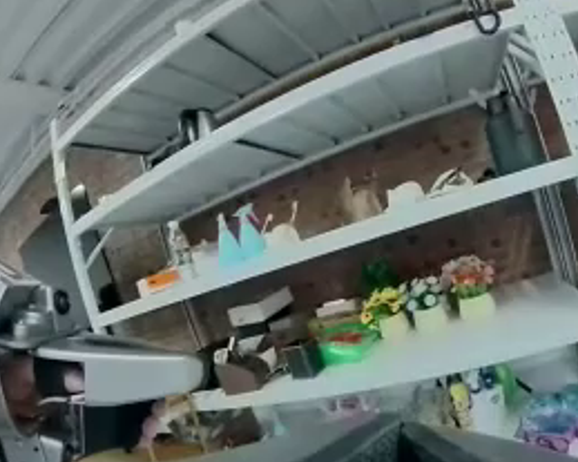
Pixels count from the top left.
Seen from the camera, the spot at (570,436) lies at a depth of 2.2ft.
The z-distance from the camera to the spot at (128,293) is 8.0ft.
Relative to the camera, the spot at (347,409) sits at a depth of 4.6ft.
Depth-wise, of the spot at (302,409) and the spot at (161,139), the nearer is the spot at (302,409).
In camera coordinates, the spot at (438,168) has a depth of 4.5ft.
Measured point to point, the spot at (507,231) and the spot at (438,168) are 1.4ft apart.
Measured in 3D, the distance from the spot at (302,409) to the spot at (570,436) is 4.4ft.
